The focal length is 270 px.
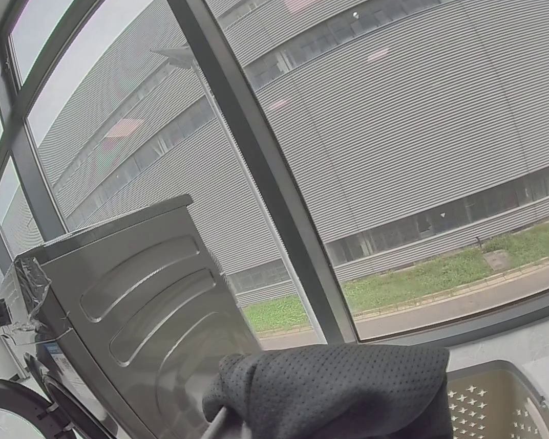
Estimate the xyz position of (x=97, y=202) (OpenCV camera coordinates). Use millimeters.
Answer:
(-961, -112, 1283)

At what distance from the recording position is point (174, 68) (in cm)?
93.2

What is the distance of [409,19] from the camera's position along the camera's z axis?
680 millimetres

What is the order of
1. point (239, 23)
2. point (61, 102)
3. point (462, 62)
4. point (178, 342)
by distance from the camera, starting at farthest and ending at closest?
point (61, 102) → point (239, 23) → point (462, 62) → point (178, 342)

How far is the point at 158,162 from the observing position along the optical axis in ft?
3.514

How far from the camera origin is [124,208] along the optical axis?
3.985ft

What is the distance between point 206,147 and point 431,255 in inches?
35.43

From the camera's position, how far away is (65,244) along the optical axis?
0.328m

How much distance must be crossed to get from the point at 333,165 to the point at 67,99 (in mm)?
1461

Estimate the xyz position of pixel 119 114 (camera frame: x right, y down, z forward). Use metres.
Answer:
(-0.703, -0.500, 1.081)

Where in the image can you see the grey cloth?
(340,398)

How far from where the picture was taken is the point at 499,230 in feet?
2.450

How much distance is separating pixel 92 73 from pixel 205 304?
1.312 m

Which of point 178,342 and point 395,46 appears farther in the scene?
point 395,46

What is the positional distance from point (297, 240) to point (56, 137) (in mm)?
1571

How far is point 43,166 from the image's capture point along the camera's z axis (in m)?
1.417

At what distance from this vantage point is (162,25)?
2.947ft

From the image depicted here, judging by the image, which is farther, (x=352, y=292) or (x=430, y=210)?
(x=352, y=292)
